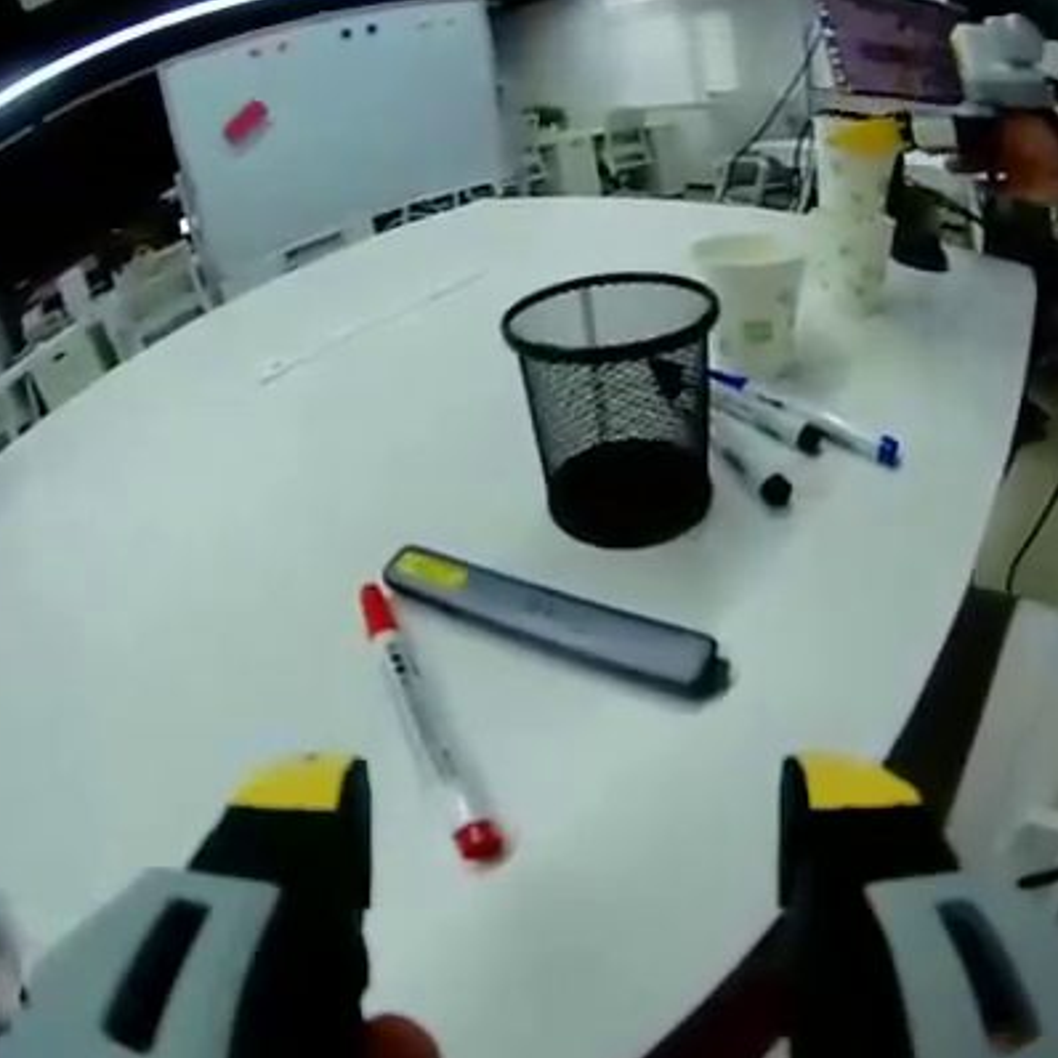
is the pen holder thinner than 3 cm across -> no
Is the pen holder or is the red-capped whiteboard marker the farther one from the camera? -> the pen holder
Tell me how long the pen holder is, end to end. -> 12.7 cm
